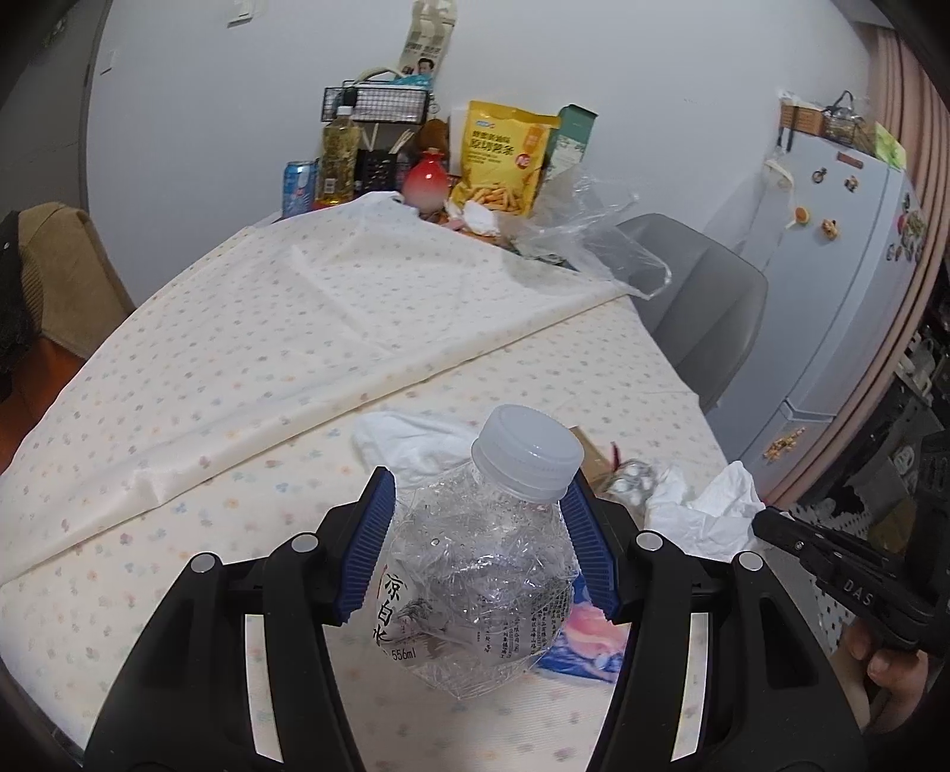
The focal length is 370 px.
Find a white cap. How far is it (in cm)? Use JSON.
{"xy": [527, 455], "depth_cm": 10.9}
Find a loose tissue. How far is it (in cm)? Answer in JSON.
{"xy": [707, 511], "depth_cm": 17.8}
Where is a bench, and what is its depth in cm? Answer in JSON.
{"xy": [196, 416], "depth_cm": 21.7}
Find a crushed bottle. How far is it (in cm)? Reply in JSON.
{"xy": [481, 570], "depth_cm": 10.3}
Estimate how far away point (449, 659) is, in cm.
10.0
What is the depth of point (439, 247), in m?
0.510
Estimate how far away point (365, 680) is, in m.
0.128
